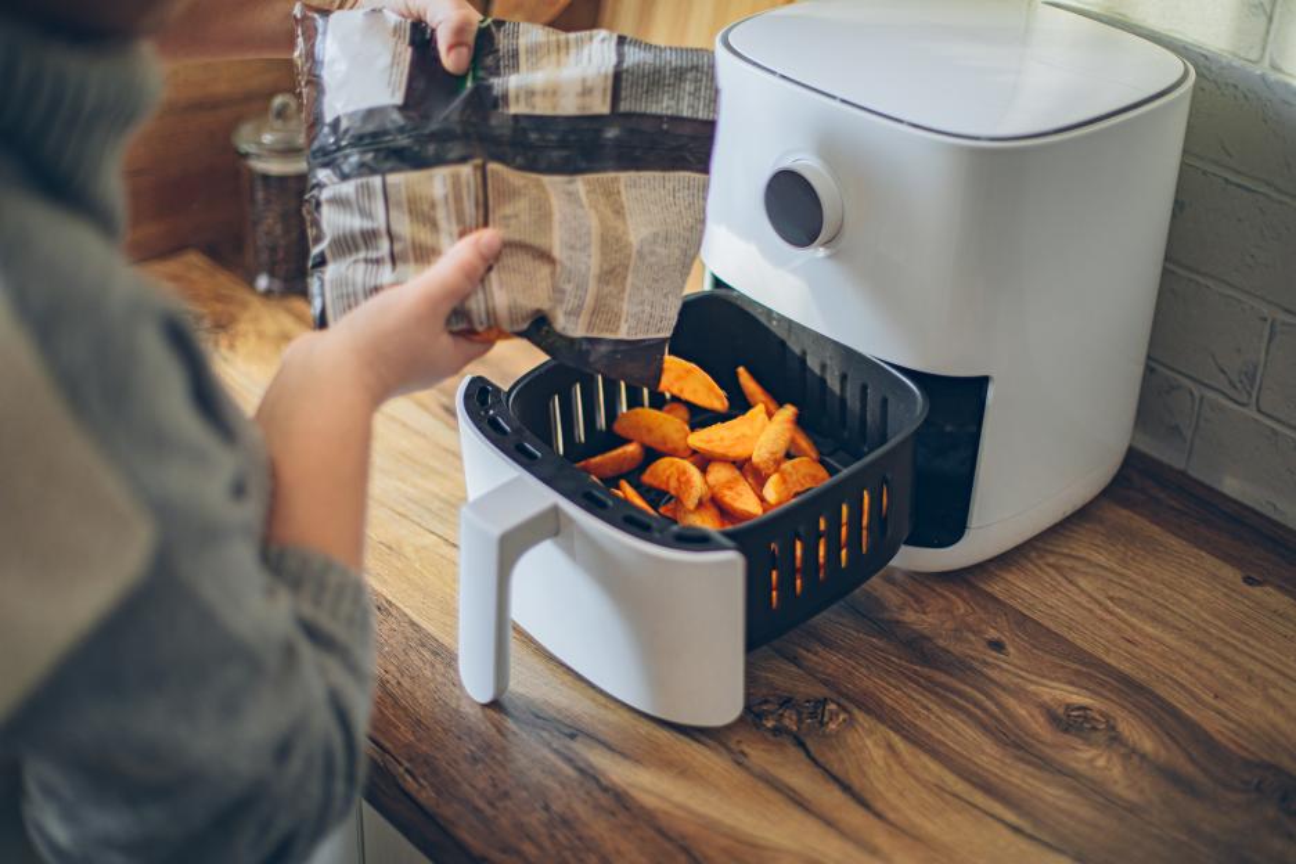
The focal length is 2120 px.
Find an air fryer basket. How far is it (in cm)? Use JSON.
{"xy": [784, 535], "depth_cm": 102.9}
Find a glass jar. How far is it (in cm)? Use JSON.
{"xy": [274, 197], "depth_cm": 142.9}
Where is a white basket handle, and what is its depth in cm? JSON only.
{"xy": [492, 576], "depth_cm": 101.5}
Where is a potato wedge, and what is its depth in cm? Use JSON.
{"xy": [771, 407], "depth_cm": 116.7}
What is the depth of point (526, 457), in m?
1.054
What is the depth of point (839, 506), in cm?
104.4
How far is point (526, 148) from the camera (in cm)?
98.8
